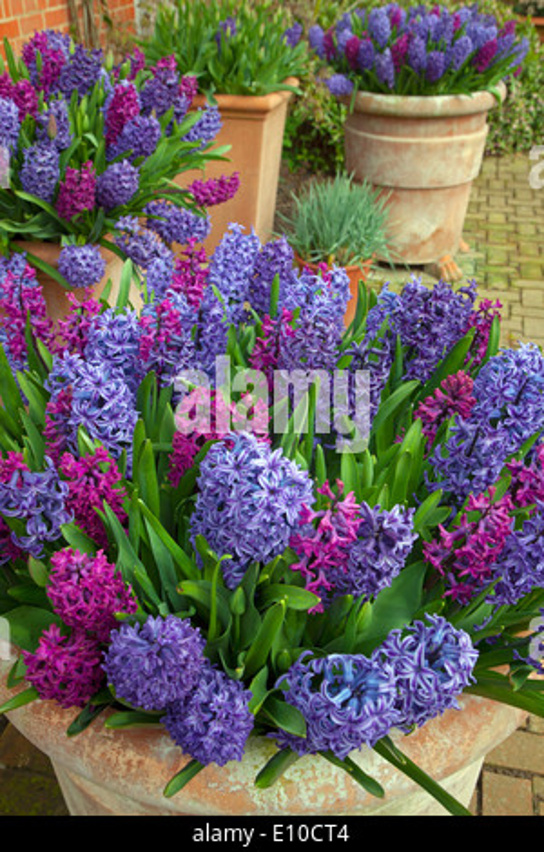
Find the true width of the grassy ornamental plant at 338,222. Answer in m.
0.25 meters
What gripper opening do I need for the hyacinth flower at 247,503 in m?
0.11 meters
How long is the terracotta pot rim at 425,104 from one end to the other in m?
0.41 meters
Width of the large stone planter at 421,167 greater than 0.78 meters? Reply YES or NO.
NO
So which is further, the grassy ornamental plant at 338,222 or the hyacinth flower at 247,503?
the grassy ornamental plant
